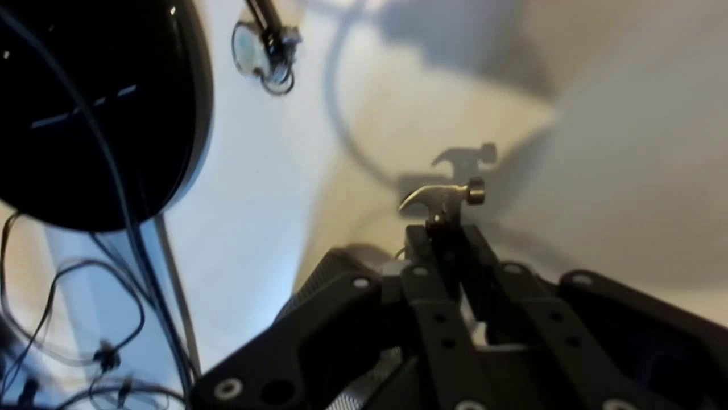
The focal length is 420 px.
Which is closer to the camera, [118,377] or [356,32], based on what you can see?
[356,32]

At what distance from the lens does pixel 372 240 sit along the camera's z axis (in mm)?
267

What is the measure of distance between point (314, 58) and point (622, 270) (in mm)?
216

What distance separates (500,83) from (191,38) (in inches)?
6.54

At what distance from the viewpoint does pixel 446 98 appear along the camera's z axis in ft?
0.734

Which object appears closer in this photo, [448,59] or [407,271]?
[407,271]

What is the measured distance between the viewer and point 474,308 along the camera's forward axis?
145 millimetres

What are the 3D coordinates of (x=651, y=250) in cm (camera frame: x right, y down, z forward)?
(16.4, 2.5, 24.0)

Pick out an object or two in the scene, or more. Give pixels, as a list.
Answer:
- keychain (438, 196)

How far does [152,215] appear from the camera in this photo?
0.266 m

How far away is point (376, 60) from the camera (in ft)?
0.724

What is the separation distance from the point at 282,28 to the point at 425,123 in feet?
0.295

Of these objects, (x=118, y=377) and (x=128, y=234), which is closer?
(x=128, y=234)

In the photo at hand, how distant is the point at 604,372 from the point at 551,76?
17.4 cm

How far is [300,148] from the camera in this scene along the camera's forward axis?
24.9cm

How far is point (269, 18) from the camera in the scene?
21.2 centimetres

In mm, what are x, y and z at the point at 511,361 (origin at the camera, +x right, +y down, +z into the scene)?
(32, 34, 92)

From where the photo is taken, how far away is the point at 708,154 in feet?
0.710
